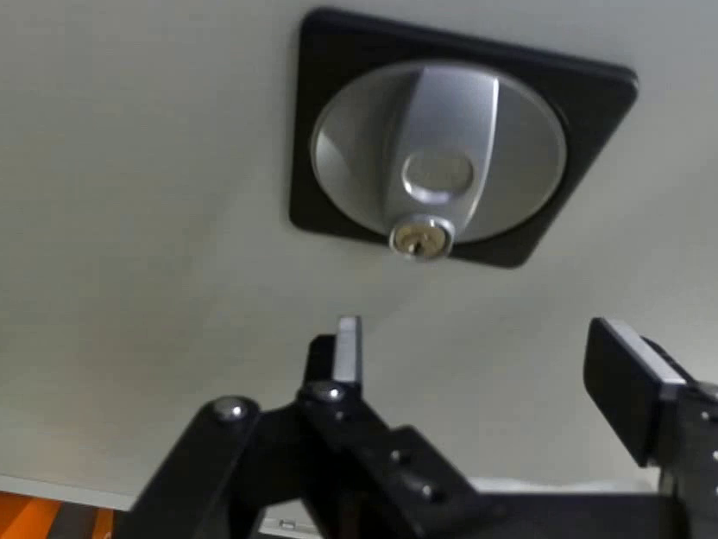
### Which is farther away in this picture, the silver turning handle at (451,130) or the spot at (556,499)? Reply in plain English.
The silver turning handle at (451,130) is further.

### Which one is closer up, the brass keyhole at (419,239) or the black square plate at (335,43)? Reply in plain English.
The black square plate is the nearer one.

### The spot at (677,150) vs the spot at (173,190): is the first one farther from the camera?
nope

